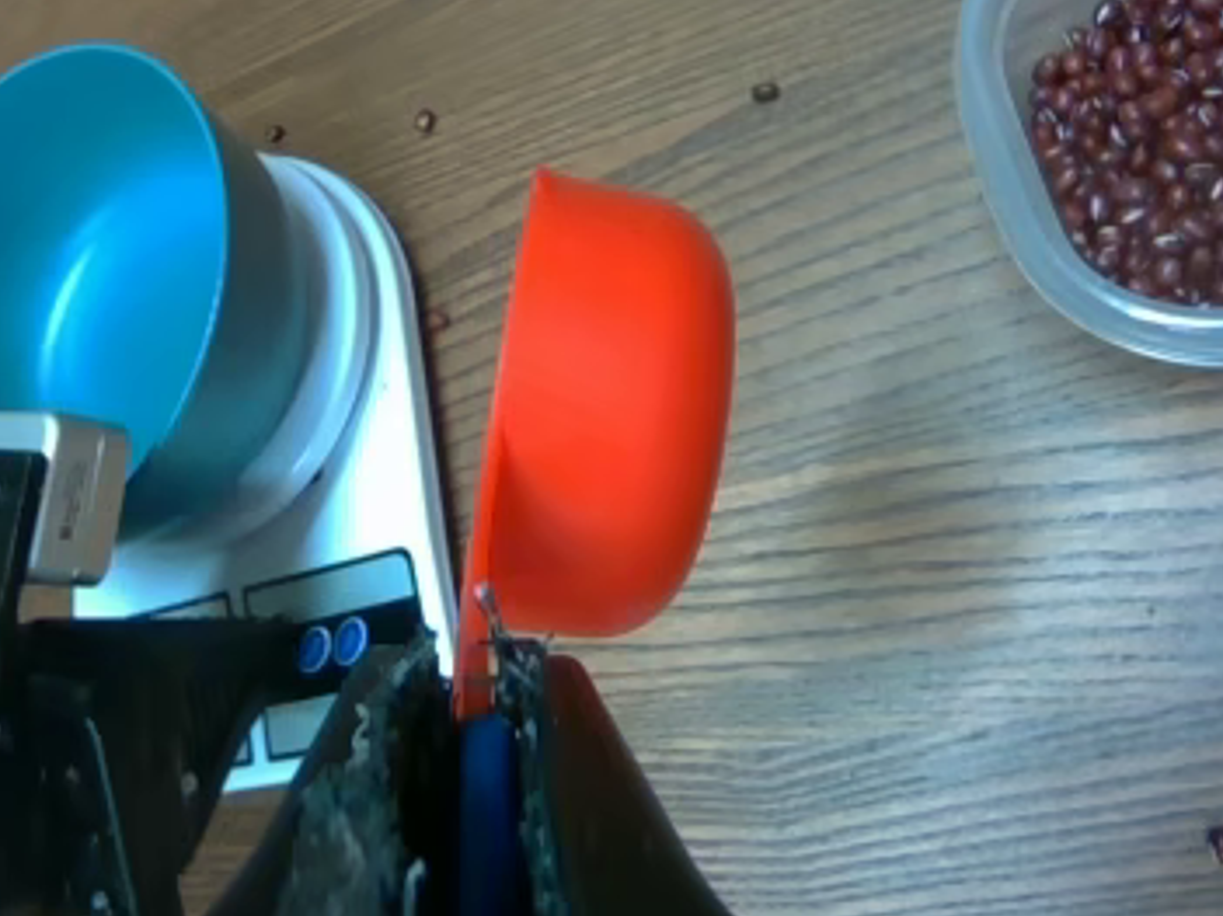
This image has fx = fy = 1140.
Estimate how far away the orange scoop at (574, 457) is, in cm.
13.2
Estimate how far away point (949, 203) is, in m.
0.32
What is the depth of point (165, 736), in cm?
27.6
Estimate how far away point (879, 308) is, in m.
0.32
